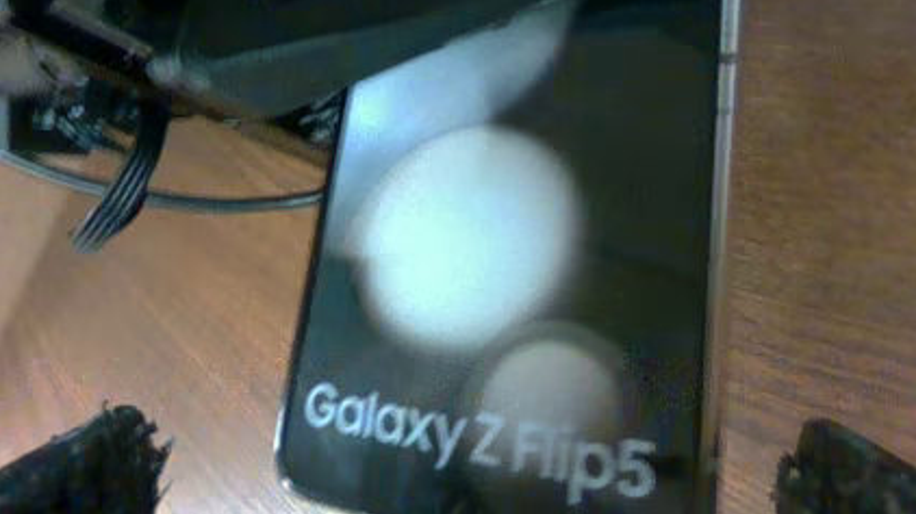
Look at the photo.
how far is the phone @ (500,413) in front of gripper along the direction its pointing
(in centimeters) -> About 0.6 centimeters.
